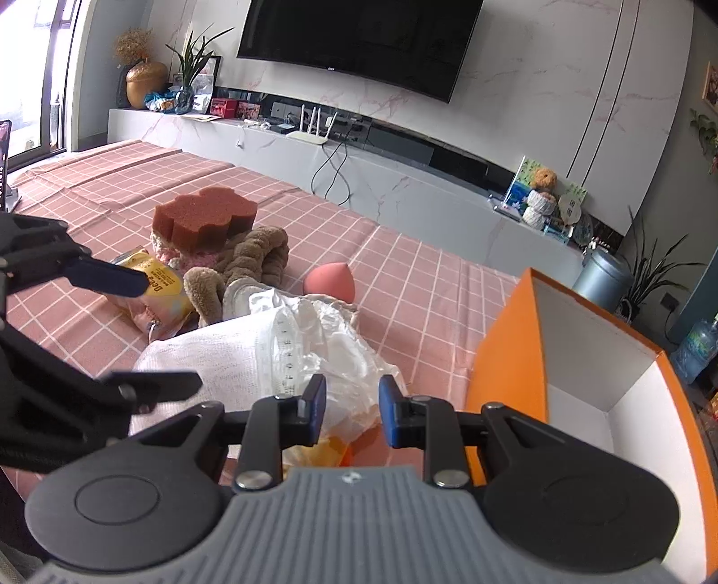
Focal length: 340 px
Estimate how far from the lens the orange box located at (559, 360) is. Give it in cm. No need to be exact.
Maybe 32 cm.
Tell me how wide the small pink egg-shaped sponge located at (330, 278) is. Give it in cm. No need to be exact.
I'd put it at 3 cm.
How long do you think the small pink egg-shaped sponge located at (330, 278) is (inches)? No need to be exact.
close to 2 in
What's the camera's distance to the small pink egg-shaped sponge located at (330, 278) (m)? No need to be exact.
Close to 0.32 m.
